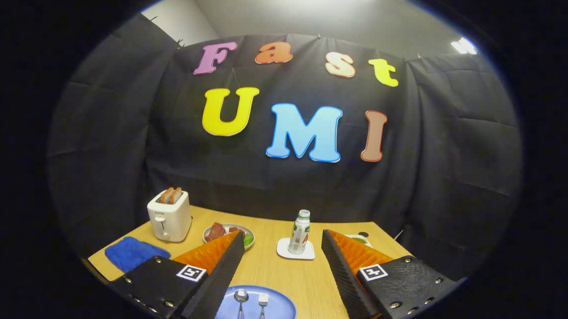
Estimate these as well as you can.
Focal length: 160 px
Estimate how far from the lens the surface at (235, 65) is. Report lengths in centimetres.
71.8 cm.
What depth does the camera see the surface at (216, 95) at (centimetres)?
73.5 cm.
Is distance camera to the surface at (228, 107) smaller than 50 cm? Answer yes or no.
No.
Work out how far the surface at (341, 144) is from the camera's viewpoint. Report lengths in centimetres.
72.4 cm.
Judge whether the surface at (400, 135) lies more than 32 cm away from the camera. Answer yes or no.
Yes.
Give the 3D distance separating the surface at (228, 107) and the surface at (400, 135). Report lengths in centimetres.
88.4 cm.
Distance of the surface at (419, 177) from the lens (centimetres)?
65.0 cm.
